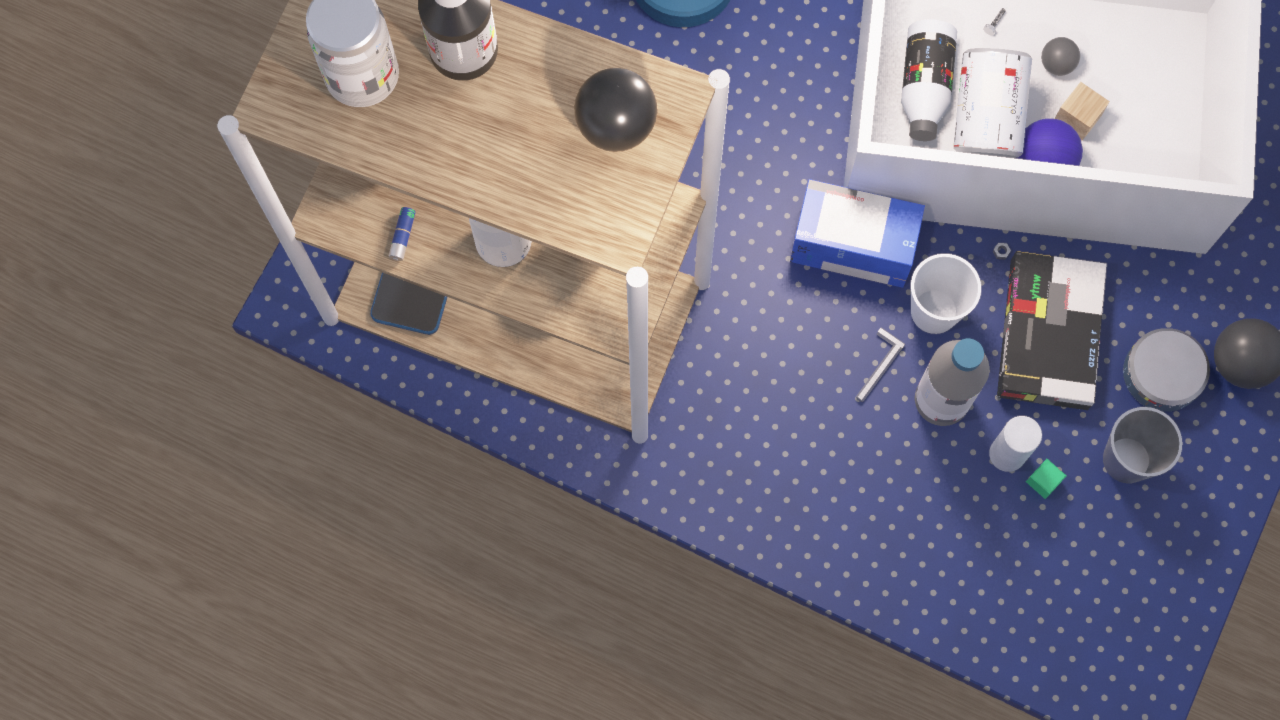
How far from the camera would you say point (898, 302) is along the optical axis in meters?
2.069

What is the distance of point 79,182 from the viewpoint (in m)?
3.011

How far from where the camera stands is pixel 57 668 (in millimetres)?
2799

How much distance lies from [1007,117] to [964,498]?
40.6 centimetres

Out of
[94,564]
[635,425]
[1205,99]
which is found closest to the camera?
[635,425]

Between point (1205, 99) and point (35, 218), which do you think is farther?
point (35, 218)

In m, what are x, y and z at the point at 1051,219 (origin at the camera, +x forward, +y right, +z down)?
(2.045, 0.442, -0.151)

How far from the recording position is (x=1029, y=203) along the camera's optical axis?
2.010 meters

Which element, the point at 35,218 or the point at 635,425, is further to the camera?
the point at 35,218

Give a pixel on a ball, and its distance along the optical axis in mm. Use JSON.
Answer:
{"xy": [615, 109], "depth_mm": 1492}

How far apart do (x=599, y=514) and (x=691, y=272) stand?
2.799 feet

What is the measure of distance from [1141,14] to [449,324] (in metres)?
0.857

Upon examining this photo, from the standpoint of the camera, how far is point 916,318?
2.036 metres

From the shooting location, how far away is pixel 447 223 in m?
1.811

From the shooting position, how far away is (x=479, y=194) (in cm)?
154.1

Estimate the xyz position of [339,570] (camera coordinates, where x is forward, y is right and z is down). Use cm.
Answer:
(283.7, -44.7, 31.3)

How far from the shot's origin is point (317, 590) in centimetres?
282.9

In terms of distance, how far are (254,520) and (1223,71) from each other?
1.553 meters

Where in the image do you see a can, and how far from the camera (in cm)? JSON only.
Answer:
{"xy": [1166, 369], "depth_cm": 201.1}
